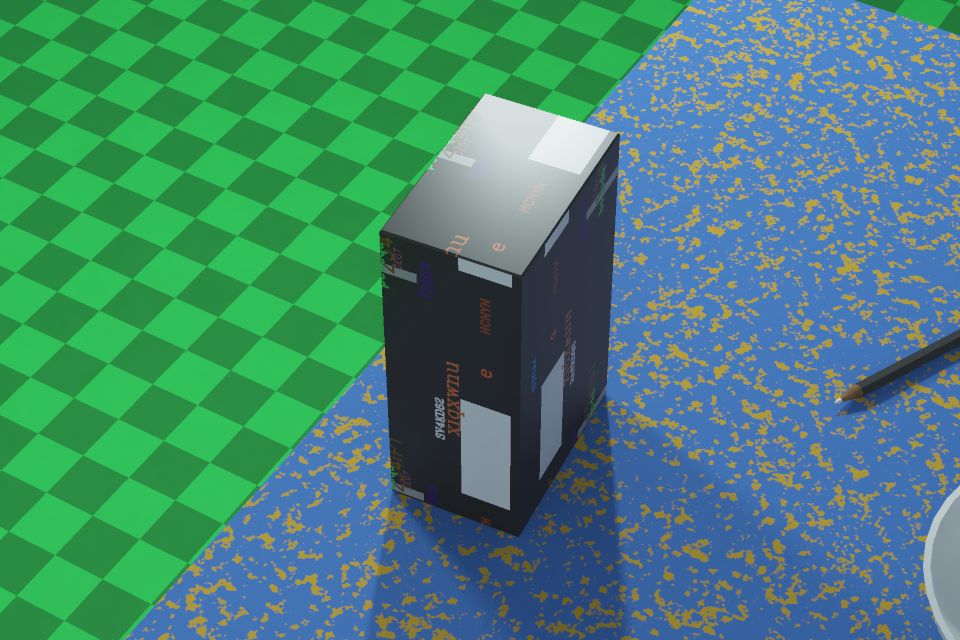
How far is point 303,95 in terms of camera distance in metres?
2.17

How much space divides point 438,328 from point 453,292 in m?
0.02

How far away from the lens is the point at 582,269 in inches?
36.50

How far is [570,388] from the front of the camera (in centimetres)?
96.7

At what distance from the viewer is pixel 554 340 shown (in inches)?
36.28

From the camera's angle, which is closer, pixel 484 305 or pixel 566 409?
pixel 484 305

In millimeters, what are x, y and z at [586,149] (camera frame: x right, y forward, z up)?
(44, 908, 71)

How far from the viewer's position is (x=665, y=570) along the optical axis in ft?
3.12

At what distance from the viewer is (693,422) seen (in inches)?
39.93

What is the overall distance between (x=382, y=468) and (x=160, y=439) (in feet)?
2.87

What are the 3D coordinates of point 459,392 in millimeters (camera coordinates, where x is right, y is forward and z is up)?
(-9, 917, -30)

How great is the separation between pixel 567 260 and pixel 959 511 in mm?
198

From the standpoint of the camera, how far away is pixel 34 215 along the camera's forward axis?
2.04 meters

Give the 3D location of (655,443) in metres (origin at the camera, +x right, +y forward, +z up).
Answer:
(0.080, 1.005, -0.057)

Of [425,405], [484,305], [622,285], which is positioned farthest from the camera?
[622,285]

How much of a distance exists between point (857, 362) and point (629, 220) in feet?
0.47

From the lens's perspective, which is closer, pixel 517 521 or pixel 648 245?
pixel 517 521

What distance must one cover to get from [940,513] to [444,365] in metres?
0.22

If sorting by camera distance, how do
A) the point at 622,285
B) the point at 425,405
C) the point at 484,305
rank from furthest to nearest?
the point at 622,285 > the point at 425,405 > the point at 484,305

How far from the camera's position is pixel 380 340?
192.3cm

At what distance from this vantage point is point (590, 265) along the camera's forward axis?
3.072 ft

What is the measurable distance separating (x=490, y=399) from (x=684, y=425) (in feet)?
0.45
